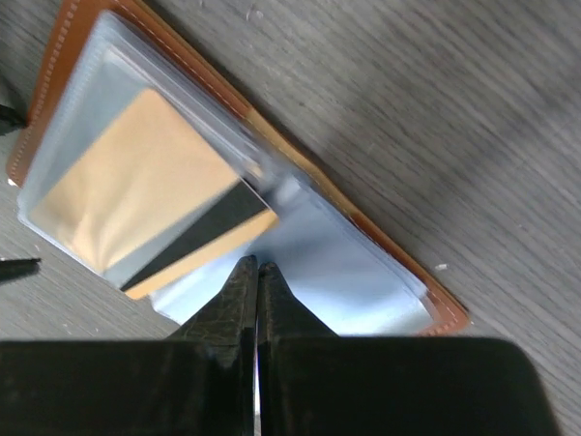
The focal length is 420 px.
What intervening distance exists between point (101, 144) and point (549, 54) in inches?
4.75

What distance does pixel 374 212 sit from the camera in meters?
0.131

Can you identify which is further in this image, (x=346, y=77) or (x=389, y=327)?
(x=389, y=327)

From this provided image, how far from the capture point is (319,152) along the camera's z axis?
12.5 cm

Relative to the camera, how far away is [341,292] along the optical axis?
0.470 ft

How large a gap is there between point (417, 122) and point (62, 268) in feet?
0.576

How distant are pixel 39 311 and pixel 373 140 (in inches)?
8.43

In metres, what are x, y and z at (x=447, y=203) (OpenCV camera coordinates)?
(0.045, -0.004, 0.123)

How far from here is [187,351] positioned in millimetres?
35

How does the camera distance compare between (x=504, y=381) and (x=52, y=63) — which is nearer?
(x=504, y=381)

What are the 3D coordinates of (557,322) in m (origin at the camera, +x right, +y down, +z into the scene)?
(0.085, 0.033, 0.137)

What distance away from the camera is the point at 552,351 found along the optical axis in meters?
0.144

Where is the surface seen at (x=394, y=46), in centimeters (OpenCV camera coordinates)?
(2.5, -4.2, 10.3)

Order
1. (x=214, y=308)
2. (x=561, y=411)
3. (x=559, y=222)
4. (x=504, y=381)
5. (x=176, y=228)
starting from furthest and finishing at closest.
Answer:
(x=561, y=411)
(x=176, y=228)
(x=559, y=222)
(x=214, y=308)
(x=504, y=381)

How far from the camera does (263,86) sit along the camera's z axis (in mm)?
117

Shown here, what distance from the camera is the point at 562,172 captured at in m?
0.110

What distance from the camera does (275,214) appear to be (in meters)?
0.129

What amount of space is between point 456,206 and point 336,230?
3.5 cm

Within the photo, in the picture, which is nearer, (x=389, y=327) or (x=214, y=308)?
(x=214, y=308)

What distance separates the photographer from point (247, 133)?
0.122 meters

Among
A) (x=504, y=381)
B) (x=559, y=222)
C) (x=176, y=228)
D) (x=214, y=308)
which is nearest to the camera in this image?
(x=504, y=381)

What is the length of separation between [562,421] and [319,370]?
0.175 m

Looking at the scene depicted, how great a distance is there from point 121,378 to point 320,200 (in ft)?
0.329
